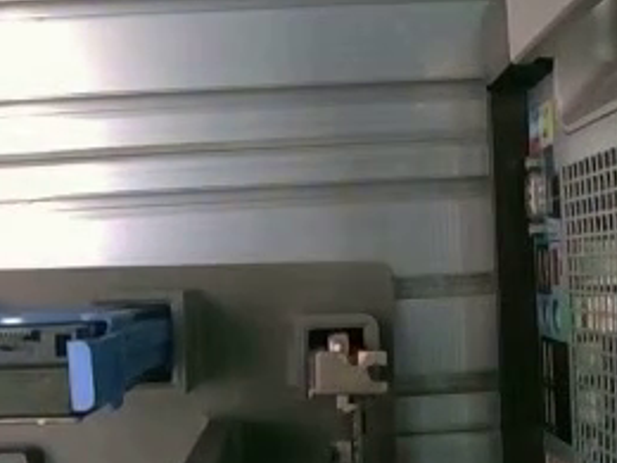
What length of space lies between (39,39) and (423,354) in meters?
0.201

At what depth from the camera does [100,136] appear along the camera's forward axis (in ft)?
1.258

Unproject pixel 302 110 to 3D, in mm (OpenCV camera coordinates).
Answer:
(-2, -48, 384)

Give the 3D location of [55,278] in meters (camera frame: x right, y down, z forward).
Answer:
(-0.101, 0.019, 0.376)

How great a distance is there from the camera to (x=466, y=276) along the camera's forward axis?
380 mm

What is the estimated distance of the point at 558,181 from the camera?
0.327m

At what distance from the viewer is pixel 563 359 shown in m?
0.331

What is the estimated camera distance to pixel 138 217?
0.382 m

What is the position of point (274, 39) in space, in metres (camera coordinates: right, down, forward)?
(-0.014, -0.077, 0.385)

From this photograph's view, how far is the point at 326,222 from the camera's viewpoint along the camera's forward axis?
381mm

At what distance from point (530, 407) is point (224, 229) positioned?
0.141 meters

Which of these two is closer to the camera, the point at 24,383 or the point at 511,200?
the point at 24,383

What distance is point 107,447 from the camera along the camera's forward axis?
1.219ft

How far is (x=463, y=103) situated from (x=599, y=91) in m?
0.106

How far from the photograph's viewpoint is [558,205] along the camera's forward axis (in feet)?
1.075

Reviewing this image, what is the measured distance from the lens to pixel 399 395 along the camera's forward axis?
0.380 meters

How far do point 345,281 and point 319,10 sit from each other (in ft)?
0.361

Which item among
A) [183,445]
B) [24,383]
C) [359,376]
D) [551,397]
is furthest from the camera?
[183,445]

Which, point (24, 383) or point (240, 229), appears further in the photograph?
point (240, 229)

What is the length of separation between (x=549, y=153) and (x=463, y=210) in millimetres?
53

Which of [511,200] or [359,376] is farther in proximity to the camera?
[511,200]

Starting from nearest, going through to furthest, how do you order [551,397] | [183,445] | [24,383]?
1. [24,383]
2. [551,397]
3. [183,445]

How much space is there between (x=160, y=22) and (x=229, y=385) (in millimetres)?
149
